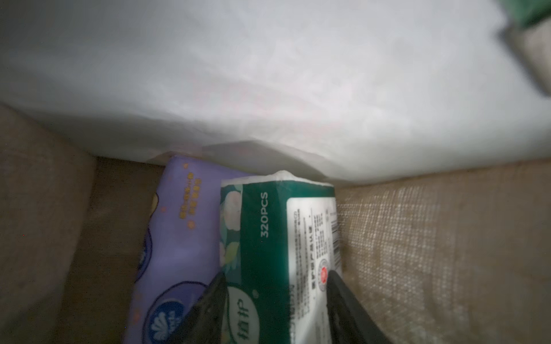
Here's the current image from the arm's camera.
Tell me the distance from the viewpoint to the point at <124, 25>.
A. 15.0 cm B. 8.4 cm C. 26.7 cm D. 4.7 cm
D
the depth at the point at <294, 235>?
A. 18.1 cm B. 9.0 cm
B
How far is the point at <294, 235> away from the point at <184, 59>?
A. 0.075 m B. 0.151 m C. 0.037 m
A
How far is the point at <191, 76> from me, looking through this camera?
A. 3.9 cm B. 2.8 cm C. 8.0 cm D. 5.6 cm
D
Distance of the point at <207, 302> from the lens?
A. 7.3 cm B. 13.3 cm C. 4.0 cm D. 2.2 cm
A
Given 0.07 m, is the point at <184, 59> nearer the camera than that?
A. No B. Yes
B
